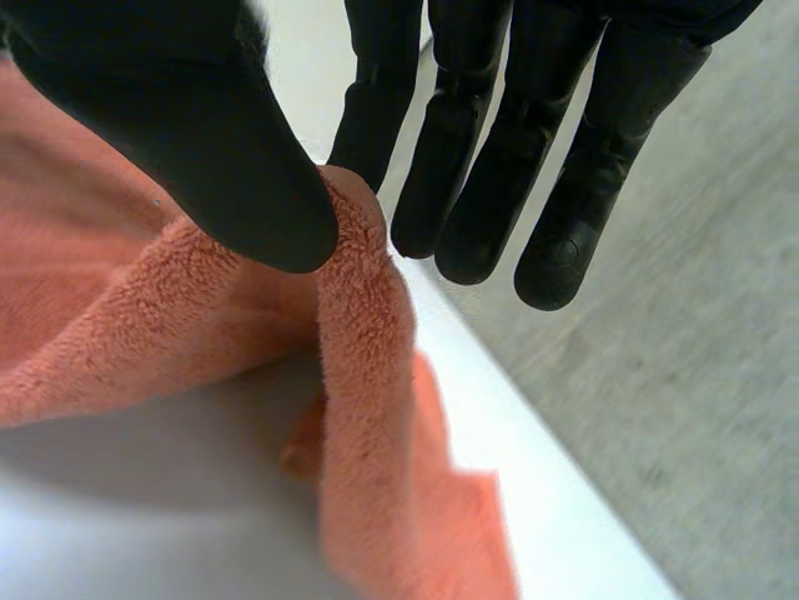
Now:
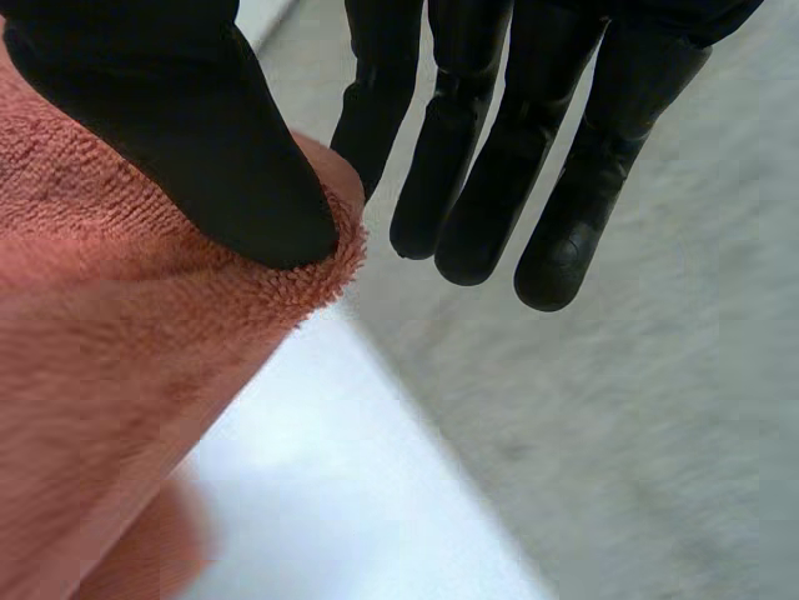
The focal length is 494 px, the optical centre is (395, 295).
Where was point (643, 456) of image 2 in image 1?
out of view
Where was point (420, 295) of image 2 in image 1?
[552, 323]
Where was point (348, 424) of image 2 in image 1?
[500, 443]
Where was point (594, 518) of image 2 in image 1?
[748, 550]
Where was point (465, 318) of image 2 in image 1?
[599, 346]
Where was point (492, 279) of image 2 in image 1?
[627, 309]
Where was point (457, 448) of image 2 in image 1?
[594, 472]
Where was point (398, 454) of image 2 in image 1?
[544, 474]
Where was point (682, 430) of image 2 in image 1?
out of view
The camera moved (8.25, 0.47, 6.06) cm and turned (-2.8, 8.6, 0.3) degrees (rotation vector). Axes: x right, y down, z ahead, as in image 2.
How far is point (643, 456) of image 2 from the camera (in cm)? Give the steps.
Match in image 1: out of view, so can't triangulate
Depth by eye ≈ 52.3 cm
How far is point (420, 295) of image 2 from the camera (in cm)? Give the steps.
Match in image 1: (552, 323)
Lens distortion: small
With the camera's turn undone = (552, 323) rotated by (2.8, -8.6, -0.3) degrees = (473, 298)
Shift in x = 473 - 420 = 53 px
Pixels from centre = 473 - 395 = 78 px
Depth = (focal length · move right - pixels from centre · move ahead) / shift = (494 · 8.25 - 78 · 6.06) / 53 = (4075.5 - 472.68) / 53 = 3602.82 / 53 = 68.0 cm
